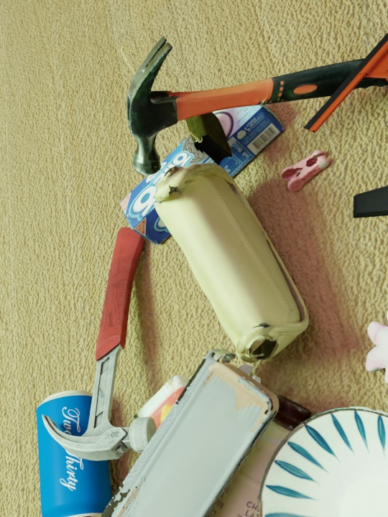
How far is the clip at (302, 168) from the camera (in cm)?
77.3
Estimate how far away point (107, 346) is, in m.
0.776
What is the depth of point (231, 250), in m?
0.651
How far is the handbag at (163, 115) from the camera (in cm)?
72.5
